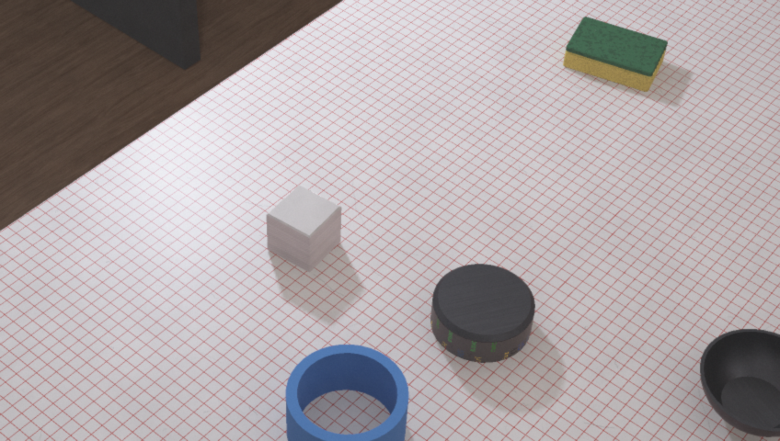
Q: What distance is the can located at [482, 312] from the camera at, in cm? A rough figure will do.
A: 105cm
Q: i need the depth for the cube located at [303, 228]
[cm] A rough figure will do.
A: 109cm
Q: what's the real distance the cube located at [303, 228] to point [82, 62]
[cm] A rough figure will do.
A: 145cm
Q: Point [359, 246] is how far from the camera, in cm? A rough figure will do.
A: 114cm
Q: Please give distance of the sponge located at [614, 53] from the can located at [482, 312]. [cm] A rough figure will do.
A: 39cm
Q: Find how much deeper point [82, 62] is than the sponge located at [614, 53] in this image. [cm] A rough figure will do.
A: 111cm
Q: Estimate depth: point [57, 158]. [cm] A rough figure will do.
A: 223cm
